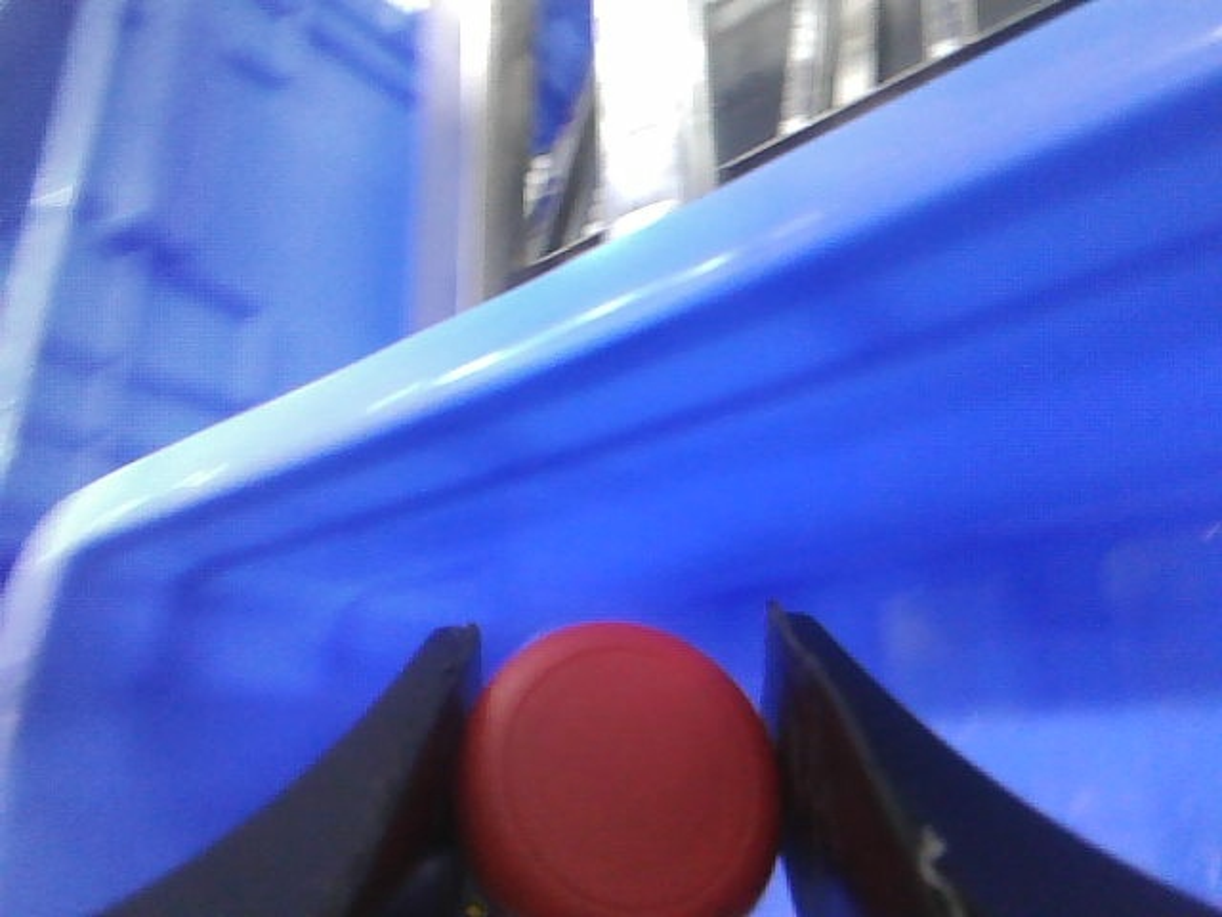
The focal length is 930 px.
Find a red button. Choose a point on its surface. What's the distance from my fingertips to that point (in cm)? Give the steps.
Where the fingertips would meet: at (624, 692), depth ≈ 11.7 cm
Red button: at (621, 765), depth ≈ 9.4 cm
Ahead = object depth - fingertip depth = 9.4 - 11.7 = -2.3 cm
Right of the fingertips ≈ 0.0 cm
Down from the fingertips ≈ 0.1 cm
Distance = √(ahead² + right² + down²) = √((-2.3)² + 0.0² + 0.1²) = 2.3 cm
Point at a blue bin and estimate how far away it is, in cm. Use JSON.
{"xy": [892, 390], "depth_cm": 14.9}
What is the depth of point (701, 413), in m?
0.153
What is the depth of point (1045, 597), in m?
0.218
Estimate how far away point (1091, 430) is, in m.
0.167
